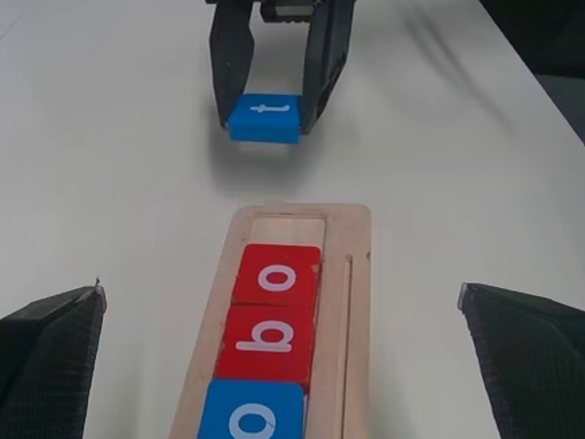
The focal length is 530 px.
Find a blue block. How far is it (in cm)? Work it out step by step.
Position in the image: (251, 423)
Edge pixels: (200, 426), (302, 437)
Size in the image = √((302 - 200)² + (437 - 426)²) = 103 px
True size ≈ 2.5 cm
Depth = focal length · true size / size in the image = 530 · 2.5 / 103 = 12.9 cm
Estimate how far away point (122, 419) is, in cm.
16.9
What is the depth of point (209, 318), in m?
0.161
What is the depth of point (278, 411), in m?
0.129
